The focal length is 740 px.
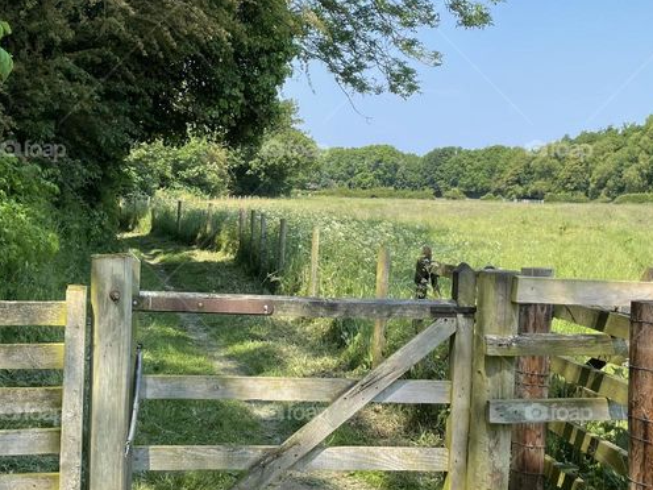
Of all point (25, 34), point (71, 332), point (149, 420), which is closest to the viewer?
point (71, 332)

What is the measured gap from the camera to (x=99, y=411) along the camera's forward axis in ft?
11.9

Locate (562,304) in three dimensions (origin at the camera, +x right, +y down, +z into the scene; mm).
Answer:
(1279, 324, 4182)

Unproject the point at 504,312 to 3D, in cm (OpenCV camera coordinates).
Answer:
(92, 35, 397)

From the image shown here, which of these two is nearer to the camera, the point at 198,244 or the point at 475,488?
the point at 475,488

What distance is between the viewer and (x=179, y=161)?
184 ft

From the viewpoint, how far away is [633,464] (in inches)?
148

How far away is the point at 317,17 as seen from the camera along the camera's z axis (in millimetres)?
21836

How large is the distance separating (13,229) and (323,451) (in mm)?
5293

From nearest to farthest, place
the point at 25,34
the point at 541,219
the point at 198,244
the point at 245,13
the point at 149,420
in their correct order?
the point at 149,420 → the point at 25,34 → the point at 245,13 → the point at 198,244 → the point at 541,219

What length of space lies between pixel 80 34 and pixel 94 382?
10.5 metres

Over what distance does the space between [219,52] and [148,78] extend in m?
1.55

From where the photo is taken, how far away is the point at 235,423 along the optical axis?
6.85 m

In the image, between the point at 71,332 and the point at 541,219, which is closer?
the point at 71,332

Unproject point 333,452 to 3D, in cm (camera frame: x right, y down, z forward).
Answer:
(3, 109, 397)

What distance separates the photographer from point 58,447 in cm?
365

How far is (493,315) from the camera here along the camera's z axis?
157 inches

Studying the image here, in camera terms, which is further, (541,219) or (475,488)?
(541,219)

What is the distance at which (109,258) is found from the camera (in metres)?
3.56

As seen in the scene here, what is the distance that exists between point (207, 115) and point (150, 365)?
9.39 meters

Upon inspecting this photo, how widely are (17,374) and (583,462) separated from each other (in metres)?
4.54

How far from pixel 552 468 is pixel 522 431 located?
516 millimetres

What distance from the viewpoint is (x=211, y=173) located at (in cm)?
5548
